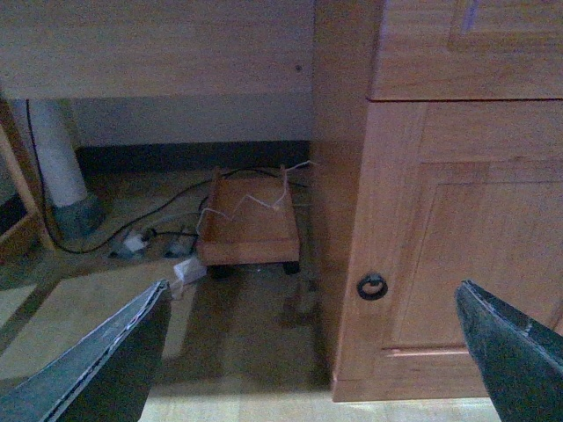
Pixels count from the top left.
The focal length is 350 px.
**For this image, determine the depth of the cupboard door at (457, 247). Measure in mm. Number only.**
430

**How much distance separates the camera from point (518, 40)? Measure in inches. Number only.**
12.2

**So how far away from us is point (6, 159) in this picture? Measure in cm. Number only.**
92.4

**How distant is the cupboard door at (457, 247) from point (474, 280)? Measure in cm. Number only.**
6.7

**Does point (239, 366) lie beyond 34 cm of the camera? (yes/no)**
Yes

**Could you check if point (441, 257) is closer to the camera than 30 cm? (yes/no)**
No

